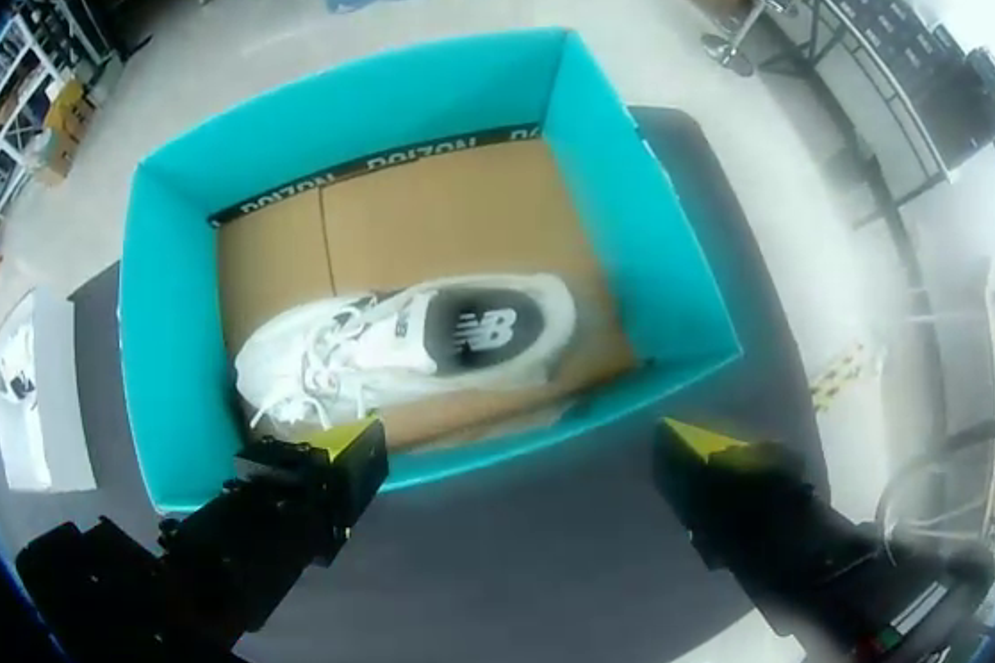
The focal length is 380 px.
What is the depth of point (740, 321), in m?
0.380
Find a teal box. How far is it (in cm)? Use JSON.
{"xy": [371, 106], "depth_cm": 27.8}
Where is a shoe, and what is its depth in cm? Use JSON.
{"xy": [332, 359], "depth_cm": 23.4}
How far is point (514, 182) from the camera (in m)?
0.381
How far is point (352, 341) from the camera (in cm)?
23.6
